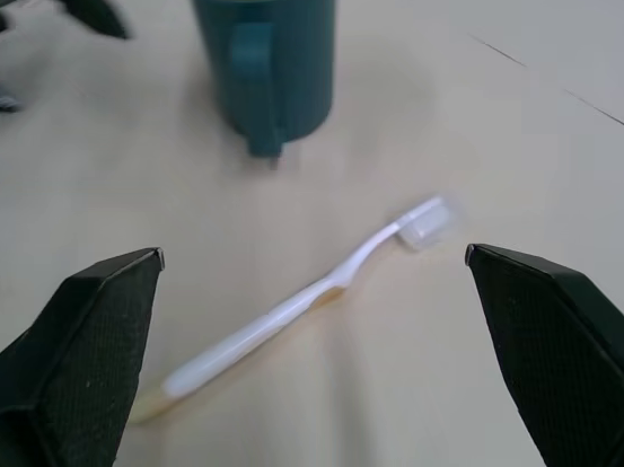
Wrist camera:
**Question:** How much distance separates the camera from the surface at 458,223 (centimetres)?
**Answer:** It's about 22.9 cm away.

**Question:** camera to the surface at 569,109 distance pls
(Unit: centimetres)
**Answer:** Around 27.3 cm.

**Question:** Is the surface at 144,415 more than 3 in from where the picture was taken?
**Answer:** yes

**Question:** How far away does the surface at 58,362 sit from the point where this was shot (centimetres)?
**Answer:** Close to 5.8 cm.

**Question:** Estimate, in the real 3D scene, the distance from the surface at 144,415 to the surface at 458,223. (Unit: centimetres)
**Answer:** roughly 17.1 cm

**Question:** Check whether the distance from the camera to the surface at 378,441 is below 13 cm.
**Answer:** no

